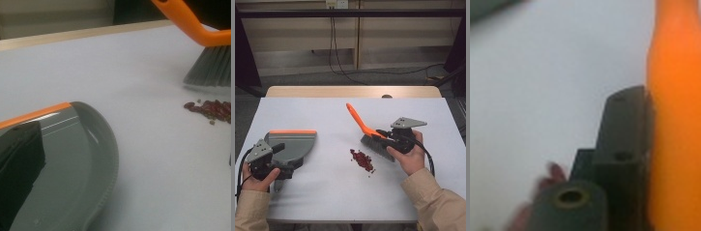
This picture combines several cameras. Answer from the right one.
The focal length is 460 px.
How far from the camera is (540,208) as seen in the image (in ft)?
0.233

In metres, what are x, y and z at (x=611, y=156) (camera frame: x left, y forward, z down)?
(-0.005, 0.079, 0.007)

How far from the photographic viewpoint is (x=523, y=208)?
7.85 inches

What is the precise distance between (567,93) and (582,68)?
0.066ft

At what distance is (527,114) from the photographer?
0.238 metres

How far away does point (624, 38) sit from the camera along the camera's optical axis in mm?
264

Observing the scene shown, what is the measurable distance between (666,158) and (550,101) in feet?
0.507

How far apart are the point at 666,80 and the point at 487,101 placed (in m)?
0.164

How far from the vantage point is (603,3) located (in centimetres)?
29.4

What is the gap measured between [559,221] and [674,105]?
0.041 m

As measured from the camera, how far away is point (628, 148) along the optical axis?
81mm

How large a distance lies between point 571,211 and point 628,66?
0.604 ft

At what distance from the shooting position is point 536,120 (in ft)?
0.766

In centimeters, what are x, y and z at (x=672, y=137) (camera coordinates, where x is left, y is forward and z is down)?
(-1.8, 9.3, 0.5)

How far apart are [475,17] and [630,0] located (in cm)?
10.0

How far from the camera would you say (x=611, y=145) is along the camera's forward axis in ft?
0.271

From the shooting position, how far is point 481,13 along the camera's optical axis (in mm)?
302

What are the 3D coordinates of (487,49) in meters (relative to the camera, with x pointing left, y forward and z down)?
(0.057, 0.283, -0.040)

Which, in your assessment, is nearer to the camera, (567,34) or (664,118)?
(664,118)
